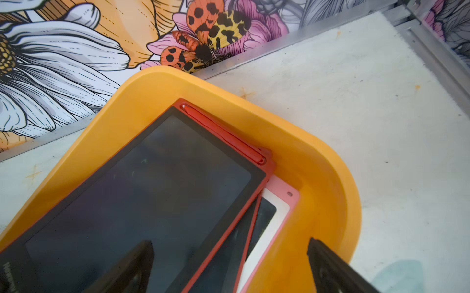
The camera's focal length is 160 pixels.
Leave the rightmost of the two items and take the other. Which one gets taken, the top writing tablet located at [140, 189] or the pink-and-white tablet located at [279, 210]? the top writing tablet
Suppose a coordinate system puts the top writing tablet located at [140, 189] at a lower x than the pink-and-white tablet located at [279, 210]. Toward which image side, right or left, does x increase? right
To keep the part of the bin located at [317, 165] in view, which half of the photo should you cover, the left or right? left
